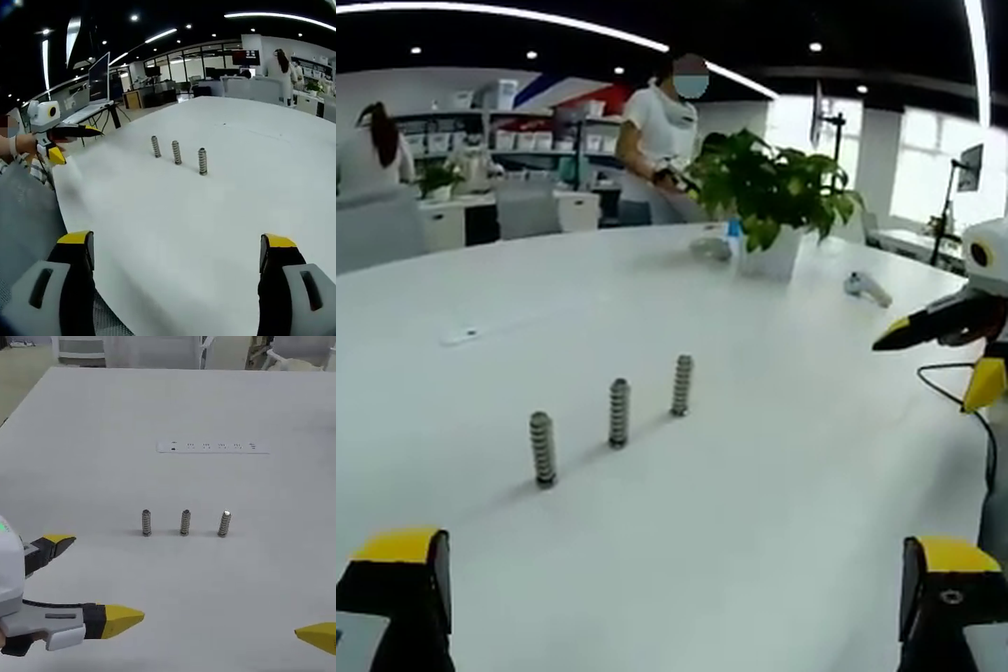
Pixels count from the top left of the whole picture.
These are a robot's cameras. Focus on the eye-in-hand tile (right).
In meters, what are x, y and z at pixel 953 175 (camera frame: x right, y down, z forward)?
(2.223, -1.318, 2.416)

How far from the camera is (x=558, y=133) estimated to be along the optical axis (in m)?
3.986

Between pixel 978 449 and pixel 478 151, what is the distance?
5095mm

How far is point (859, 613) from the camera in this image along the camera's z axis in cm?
17.5

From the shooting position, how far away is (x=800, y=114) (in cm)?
509.6

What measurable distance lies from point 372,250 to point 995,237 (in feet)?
4.342

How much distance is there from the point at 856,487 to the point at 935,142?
5.751 m

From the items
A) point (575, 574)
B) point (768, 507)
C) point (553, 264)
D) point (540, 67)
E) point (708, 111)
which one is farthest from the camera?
point (708, 111)

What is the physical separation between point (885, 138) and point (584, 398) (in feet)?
19.035

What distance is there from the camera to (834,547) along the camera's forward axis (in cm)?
22.5

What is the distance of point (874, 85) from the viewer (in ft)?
14.337

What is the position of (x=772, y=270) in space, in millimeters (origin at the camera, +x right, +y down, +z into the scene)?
(225, -151, 876)

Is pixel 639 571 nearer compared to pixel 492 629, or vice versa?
pixel 492 629

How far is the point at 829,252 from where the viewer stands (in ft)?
4.440

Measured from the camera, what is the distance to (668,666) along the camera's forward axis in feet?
0.489

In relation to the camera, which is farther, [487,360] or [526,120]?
[526,120]

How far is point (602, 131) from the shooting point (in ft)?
17.826
